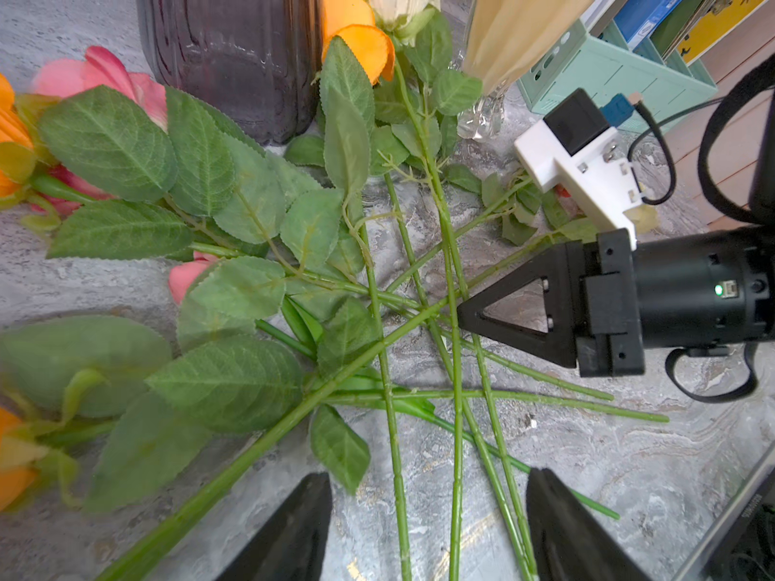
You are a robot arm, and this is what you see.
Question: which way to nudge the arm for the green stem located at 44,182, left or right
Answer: Pretty sure it's left.

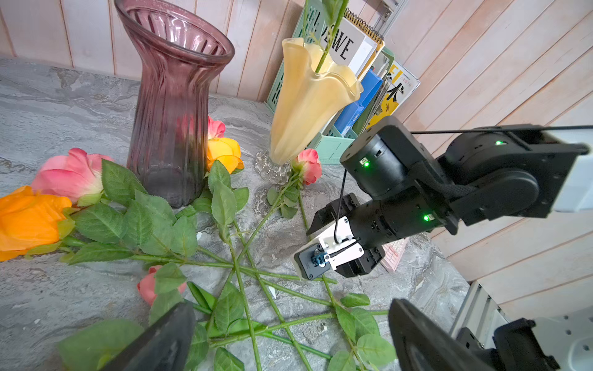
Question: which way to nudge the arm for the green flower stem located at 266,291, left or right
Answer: Pretty sure it's left.

